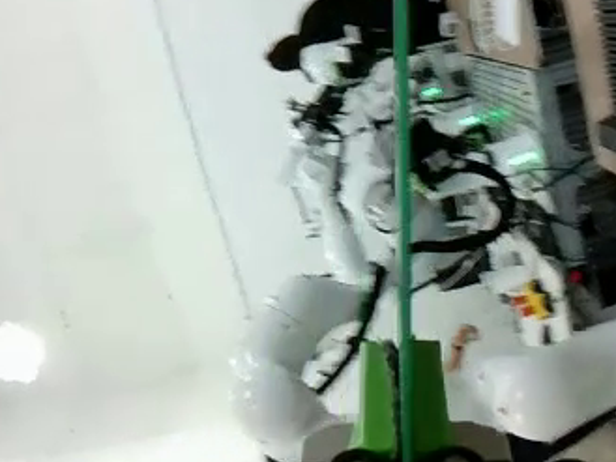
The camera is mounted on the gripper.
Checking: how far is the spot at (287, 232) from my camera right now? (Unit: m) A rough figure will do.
5.22 m
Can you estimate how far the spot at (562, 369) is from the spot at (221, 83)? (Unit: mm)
4388 mm
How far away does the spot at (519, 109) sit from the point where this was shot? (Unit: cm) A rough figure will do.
199 cm
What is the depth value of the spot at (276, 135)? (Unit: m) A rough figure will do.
4.99 m
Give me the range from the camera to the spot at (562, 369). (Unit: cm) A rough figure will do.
76 cm
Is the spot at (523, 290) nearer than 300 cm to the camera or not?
Yes
